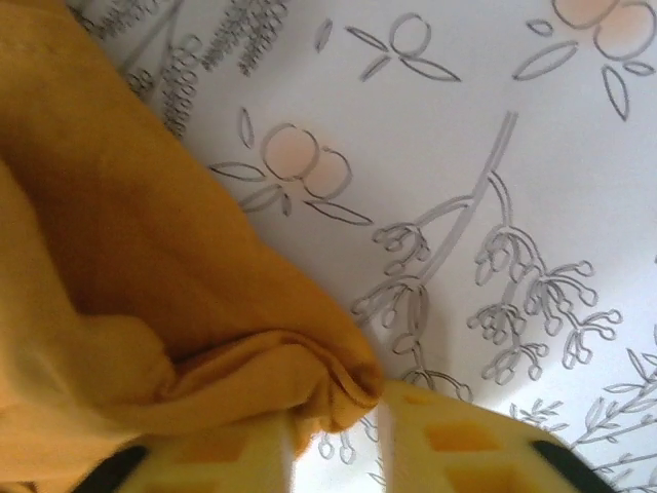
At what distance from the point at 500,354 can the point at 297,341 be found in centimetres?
4.5

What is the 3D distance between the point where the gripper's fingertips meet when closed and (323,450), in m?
0.016

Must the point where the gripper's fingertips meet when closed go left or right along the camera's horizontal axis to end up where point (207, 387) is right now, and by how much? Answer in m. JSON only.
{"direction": "left", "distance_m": 0.024}

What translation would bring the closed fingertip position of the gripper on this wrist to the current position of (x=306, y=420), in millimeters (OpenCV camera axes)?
(-7, 2, -7)

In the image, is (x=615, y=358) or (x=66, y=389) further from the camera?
(x=615, y=358)

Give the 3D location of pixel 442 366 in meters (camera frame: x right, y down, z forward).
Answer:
(0.025, 0.027, 0.090)

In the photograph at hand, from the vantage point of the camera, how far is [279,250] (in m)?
0.082

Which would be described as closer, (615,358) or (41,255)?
(41,255)

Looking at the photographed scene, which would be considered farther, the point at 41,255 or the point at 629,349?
the point at 629,349

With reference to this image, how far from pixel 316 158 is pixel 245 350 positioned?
0.130ft

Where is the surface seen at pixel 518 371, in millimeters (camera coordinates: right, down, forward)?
(42, 28, 90)

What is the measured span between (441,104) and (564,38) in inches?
0.90

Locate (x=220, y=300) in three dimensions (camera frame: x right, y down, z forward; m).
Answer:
(-0.022, 0.011, 0.079)

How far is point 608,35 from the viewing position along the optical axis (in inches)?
2.67

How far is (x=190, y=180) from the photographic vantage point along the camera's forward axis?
7.3 centimetres

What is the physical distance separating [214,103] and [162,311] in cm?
4.1

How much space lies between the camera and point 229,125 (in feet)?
0.246

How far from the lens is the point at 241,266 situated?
78 mm

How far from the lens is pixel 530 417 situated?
3.68 inches

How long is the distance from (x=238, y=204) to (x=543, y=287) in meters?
0.065

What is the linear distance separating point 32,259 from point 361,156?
59mm

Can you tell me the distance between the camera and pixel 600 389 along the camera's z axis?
0.090m

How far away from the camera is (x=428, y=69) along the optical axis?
7.1cm

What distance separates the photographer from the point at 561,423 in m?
0.094

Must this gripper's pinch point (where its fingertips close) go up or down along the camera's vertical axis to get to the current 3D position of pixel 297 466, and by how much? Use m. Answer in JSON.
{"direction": "down", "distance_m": 0.020}
